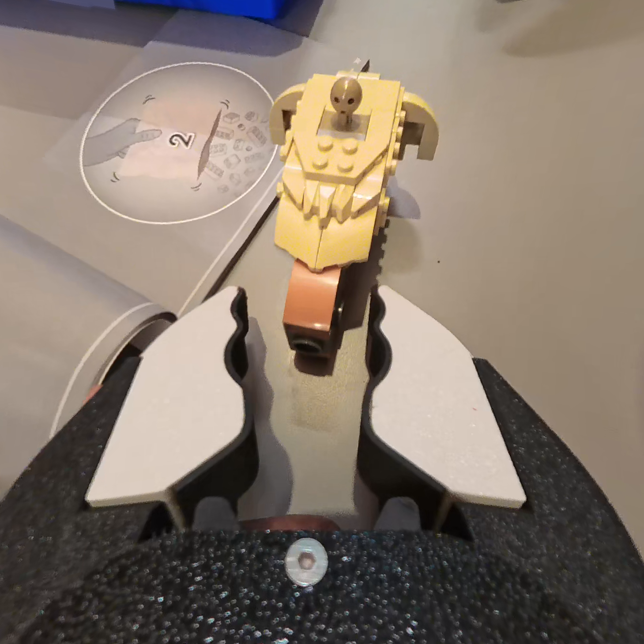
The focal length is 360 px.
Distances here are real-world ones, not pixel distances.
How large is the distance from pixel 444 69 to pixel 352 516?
229 millimetres

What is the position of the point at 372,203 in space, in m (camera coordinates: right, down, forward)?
(0.016, -0.038, 0.114)

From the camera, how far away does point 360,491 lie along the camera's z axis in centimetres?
13.7

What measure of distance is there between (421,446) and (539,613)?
29mm

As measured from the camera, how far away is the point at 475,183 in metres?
0.176

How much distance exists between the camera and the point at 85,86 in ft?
0.676

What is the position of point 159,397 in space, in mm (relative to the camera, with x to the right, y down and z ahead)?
(-37, 17, 78)

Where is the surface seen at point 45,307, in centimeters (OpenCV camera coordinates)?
(-10.0, -0.5, 12.6)

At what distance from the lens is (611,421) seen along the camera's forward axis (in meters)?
0.141

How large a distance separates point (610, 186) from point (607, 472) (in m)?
0.129

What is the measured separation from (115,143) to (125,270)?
79 millimetres

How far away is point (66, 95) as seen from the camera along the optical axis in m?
0.205

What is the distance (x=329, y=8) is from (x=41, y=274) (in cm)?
22.3

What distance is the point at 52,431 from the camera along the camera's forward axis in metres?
0.121

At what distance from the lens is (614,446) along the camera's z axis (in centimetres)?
13.8

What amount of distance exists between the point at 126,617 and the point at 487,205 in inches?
7.42

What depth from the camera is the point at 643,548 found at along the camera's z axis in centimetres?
12.8

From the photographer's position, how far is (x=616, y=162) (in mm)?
175
